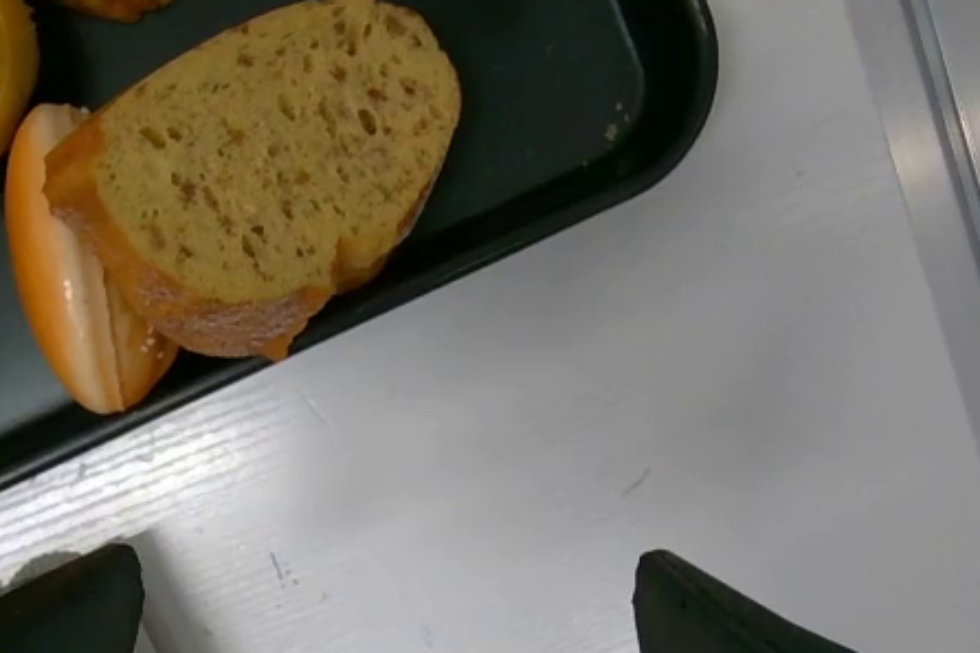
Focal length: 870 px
length (the slice at pixel (271,157)):
11 cm.
the slice at pixel (271,157) range from camera:
22 cm.
the slice at pixel (271,157) breadth:
7 cm.
